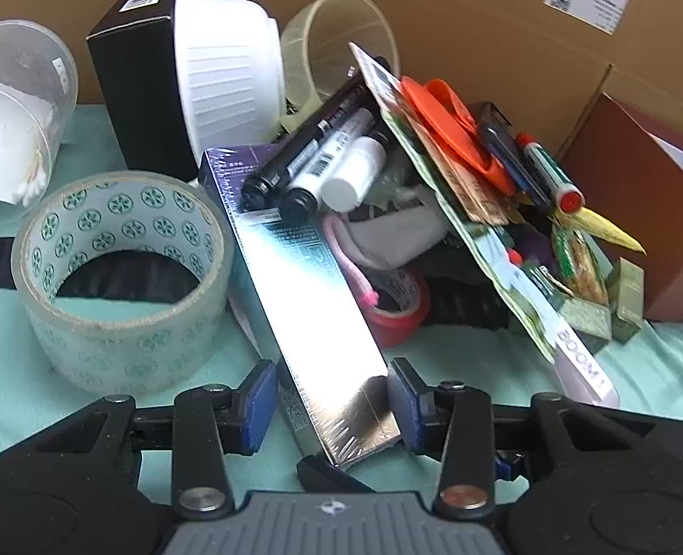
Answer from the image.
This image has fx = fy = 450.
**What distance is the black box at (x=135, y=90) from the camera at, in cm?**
Roughly 18.1 cm.

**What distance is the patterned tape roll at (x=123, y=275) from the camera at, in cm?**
Roughly 19.1 cm.

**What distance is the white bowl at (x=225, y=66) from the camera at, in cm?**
Roughly 18.6 cm.

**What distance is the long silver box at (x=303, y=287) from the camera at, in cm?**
Roughly 17.1 cm.

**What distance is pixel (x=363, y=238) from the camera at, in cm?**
Roughly 21.0 cm.

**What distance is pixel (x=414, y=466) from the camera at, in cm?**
Roughly 17.0 cm.

